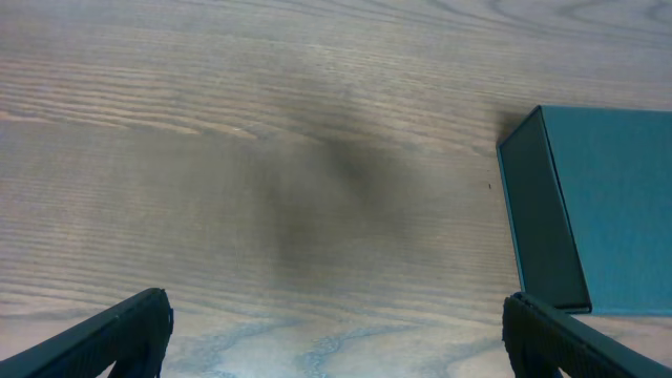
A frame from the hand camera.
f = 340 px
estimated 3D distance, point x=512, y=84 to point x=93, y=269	498 millimeters.
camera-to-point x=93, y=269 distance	307 millimeters.
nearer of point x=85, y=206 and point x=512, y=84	Point x=85, y=206.
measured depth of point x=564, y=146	293 millimeters.
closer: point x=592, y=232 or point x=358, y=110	Point x=592, y=232.
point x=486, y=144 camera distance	386 millimeters.
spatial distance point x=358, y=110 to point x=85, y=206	296 millimeters.
